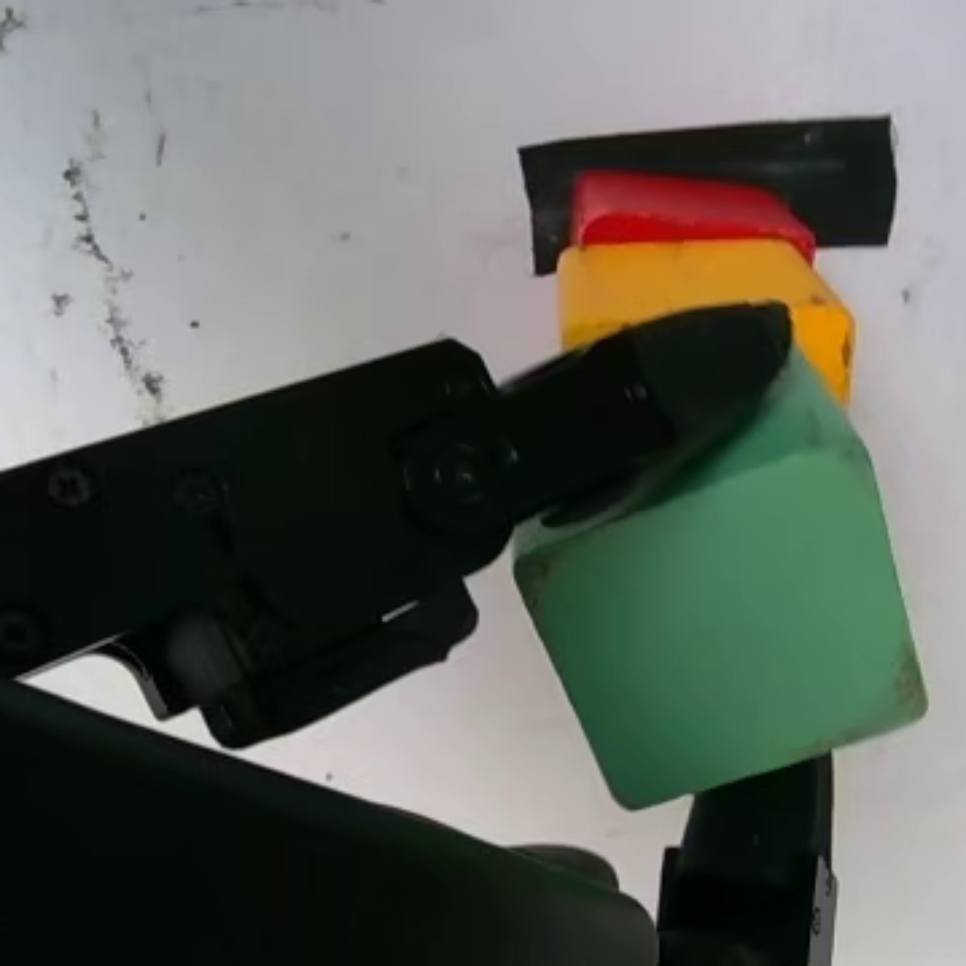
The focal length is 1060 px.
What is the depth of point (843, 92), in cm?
23.9
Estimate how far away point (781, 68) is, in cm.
23.7
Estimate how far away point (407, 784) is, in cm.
34.5
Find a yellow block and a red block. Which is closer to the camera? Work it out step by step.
Yellow block: at (690, 278), depth: about 18.5 cm
Red block: at (617, 208), depth: about 20.8 cm
Comparison: 18.5 < 20.8
Closer to the camera: yellow block
